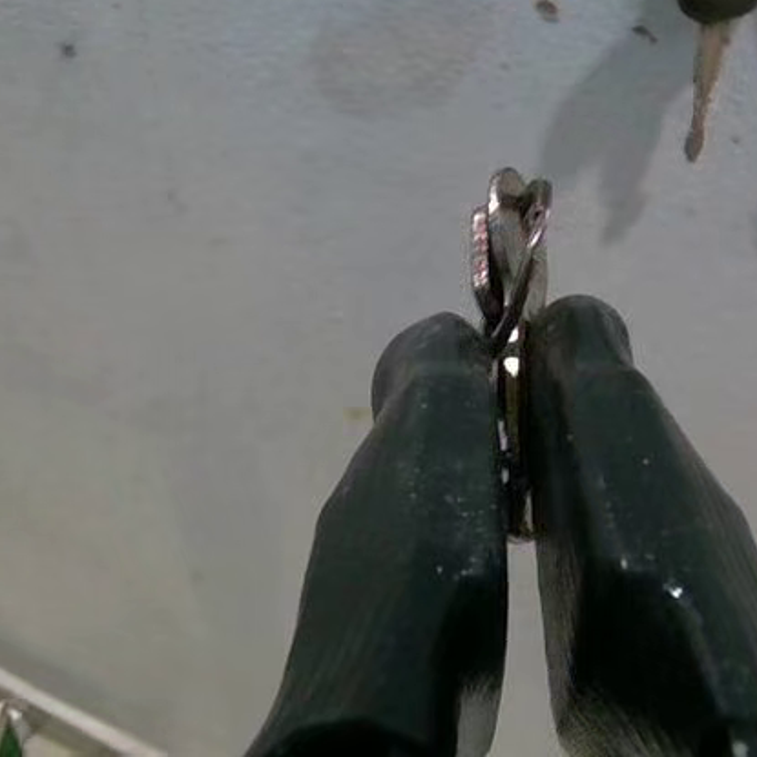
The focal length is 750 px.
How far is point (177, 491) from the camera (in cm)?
49.6
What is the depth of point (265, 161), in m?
0.330
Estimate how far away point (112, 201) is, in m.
0.387
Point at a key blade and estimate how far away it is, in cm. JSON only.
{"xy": [712, 35], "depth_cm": 23.1}
